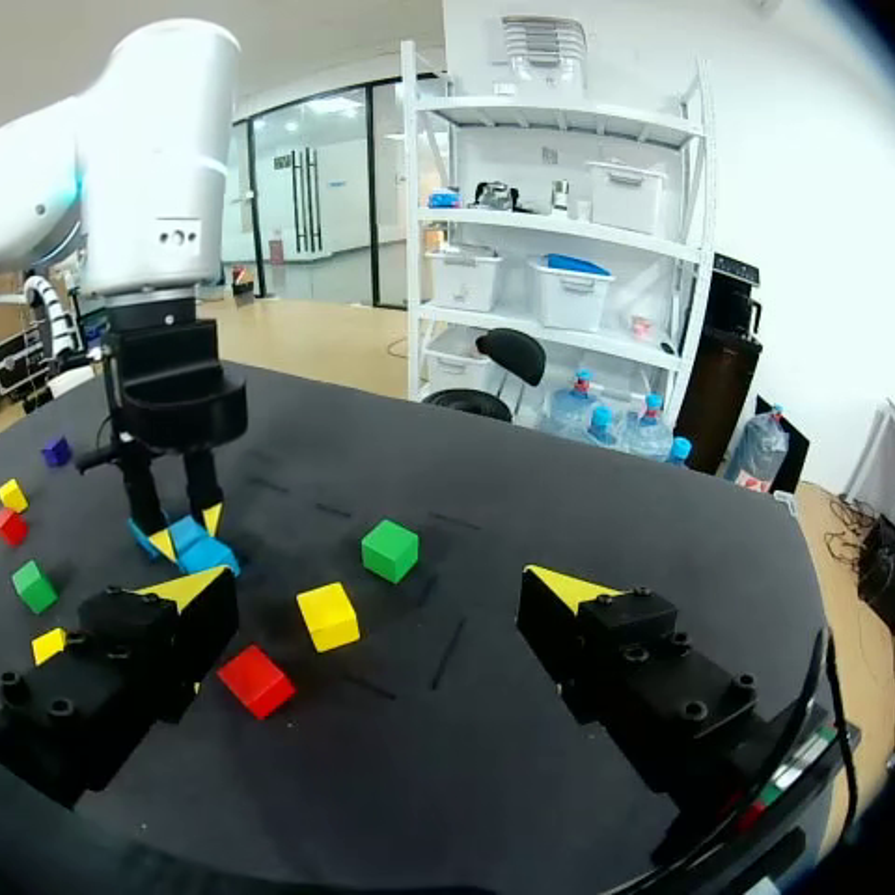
depth of the yellow cube near [329, 614]	8.7in
the green cube near [390, 545] est. width	1.5in
